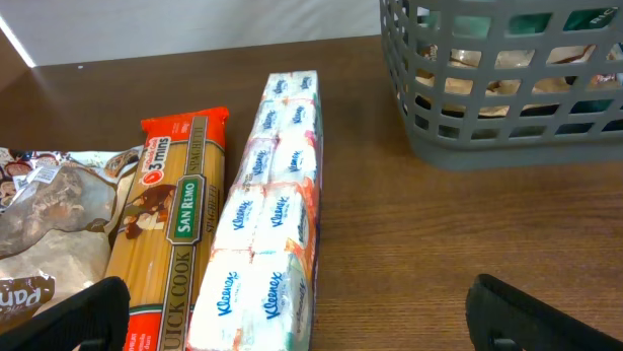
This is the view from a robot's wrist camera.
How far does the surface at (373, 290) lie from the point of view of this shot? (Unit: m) I'd say 0.237 metres.
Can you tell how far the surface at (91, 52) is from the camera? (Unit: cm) Close to 59.0 centimetres.
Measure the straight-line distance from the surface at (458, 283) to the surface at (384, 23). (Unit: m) It comes to 0.284 metres.
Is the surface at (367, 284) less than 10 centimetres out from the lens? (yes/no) No.
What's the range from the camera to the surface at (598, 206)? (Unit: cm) 27.1 centimetres.
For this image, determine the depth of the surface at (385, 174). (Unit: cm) It's roughly 32.0 centimetres from the lens.
